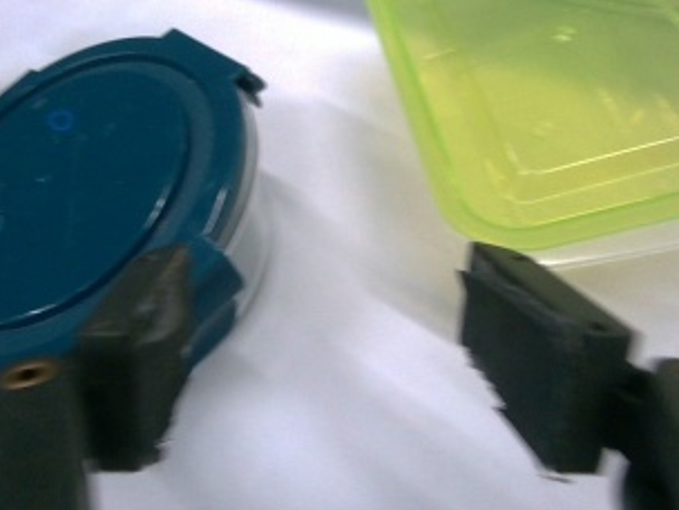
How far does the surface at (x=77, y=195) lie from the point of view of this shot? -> The estimated depth of the surface at (x=77, y=195) from the camera is 15 centimetres.
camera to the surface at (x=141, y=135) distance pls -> The image puts the surface at (x=141, y=135) at a depth of 16 centimetres.
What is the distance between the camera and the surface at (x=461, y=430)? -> The surface at (x=461, y=430) has a depth from the camera of 16 centimetres.
